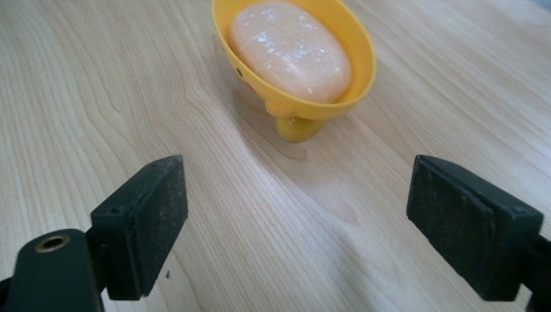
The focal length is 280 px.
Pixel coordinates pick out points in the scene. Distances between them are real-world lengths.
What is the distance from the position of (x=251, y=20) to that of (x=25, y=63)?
0.725 feet

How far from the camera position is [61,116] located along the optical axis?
21.3cm

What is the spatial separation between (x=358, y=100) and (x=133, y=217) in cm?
11.0

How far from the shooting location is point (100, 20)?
26.9 cm

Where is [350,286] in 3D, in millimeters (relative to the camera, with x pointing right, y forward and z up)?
(38, 139, -64)

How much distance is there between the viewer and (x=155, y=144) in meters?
0.191

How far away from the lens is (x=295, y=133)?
178mm

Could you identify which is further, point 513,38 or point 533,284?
point 513,38

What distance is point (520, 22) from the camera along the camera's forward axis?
22.1cm

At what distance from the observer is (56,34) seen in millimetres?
264

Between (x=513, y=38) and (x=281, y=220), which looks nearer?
(x=281, y=220)

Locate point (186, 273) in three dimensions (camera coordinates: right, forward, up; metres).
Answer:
(-0.047, 0.149, -0.062)

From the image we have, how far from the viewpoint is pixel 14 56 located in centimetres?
25.3

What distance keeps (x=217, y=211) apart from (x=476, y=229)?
12.7 centimetres

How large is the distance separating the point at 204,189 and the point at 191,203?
0.011m

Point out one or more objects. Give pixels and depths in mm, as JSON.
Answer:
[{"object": "soap", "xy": [289, 50], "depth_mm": 156}, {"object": "dish", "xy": [306, 83], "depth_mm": 148}]

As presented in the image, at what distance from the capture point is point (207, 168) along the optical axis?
0.179 meters

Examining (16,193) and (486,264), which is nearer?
(486,264)
